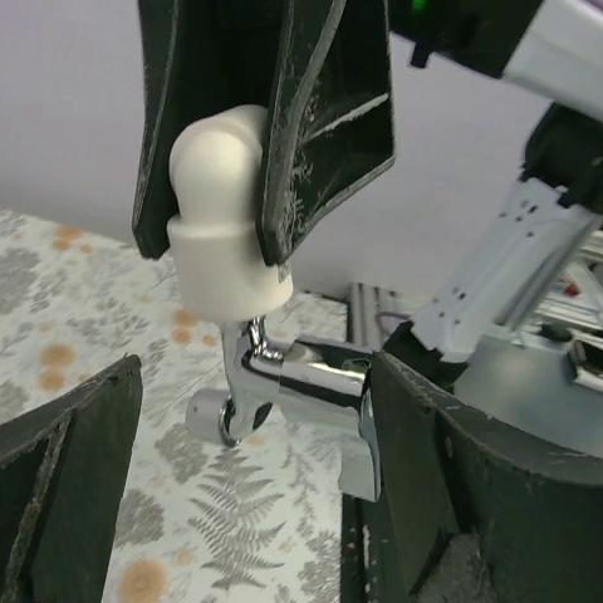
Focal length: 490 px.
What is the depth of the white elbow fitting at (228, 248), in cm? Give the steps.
Real size: about 6.0 cm
Endpoints: (208, 118), (239, 320)
Apparent size = sqrt((239 - 208)^2 + (320 - 118)^2) = 204 px
Depth = focal length * real size / apparent size = 490 * 6.0 / 204 = 14.4 cm
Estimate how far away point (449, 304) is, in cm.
30.4
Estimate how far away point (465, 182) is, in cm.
75.4
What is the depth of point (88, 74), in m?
0.722
